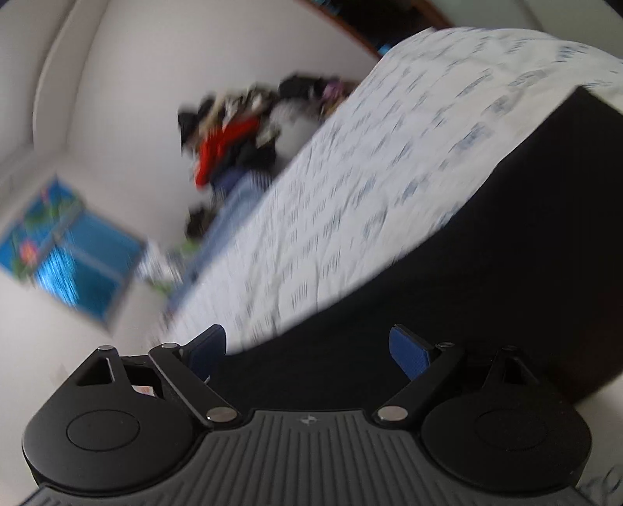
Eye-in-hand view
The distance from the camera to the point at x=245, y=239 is 0.639 meters.
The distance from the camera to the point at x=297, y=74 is 1.921 meters.
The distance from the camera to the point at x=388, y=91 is 0.335 meters.
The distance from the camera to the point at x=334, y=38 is 1.747 meters.
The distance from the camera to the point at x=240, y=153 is 1.865 meters.
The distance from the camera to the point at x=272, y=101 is 1.947 meters.
